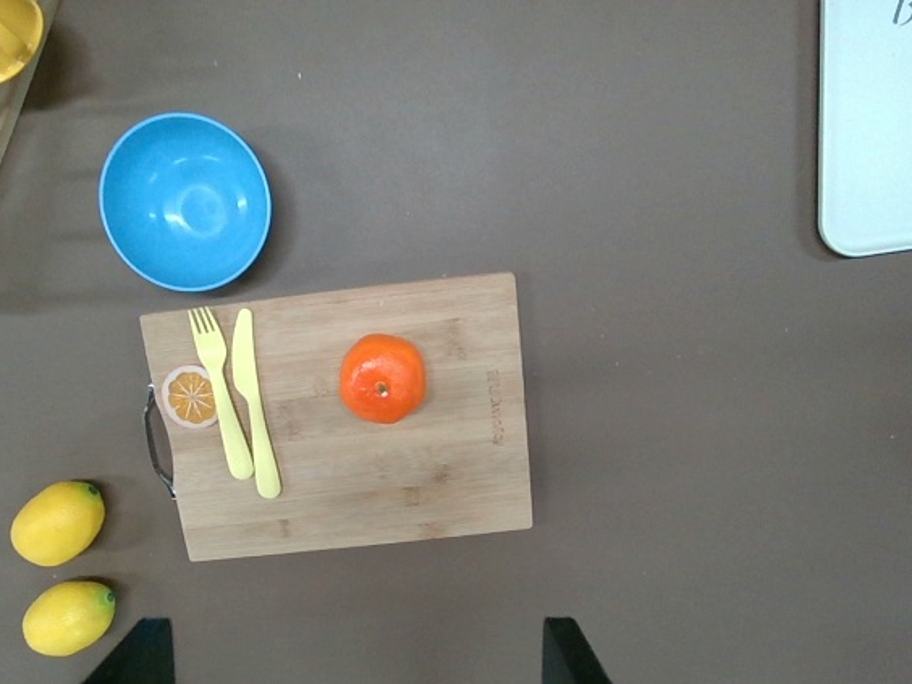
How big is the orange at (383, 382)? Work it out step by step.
Physical size ≈ 7.3 cm
Edge pixels: (383, 333), (383, 422)
Size in the image = 422 − 333 = 89 px
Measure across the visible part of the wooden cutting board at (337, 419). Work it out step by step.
Physical size ≈ 32.0 cm
Edge pixels: (168, 437), (522, 400)
Size in the image = √((522 − 168)² + (437 − 400)²) = 356 px
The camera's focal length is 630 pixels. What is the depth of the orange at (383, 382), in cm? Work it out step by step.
Depth = focal length × physical size ÷ size in the image = 630 × 7.3 ÷ 89 = 51.7 cm
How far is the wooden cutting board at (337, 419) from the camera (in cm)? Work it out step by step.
Depth = focal length × physical size ÷ size in the image = 630 × 32.0 ÷ 356 = 56.6 cm
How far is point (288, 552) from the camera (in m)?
0.59
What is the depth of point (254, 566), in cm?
61.0
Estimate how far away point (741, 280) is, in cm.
54.9
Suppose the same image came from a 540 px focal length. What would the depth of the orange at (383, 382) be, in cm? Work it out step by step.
Depth = focal length × physical size ÷ size in the image = 540 × 7.3 ÷ 89 = 44.3 cm
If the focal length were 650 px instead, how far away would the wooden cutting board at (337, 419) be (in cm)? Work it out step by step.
Depth = focal length × physical size ÷ size in the image = 650 × 32.0 ÷ 356 = 58.4 cm
